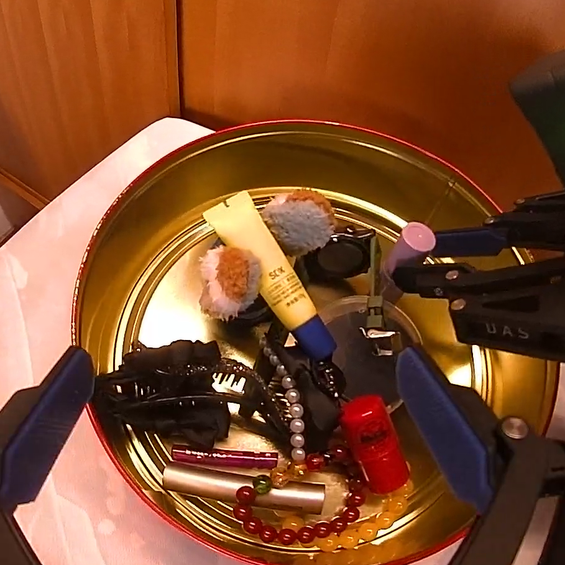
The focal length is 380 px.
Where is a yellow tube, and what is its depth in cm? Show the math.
Location: (235, 220)
Edge pixels: (224, 201), (317, 359)
Size in the image = √((317 − 224)² + (359 − 201)²) = 183 px
True size ≈ 9.8 cm
Distance = focal length × true size / size in the image = 380 × 9.8 / 183 = 20.3 cm
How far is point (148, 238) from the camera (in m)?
0.237
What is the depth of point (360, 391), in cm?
19.6
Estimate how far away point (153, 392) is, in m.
0.177
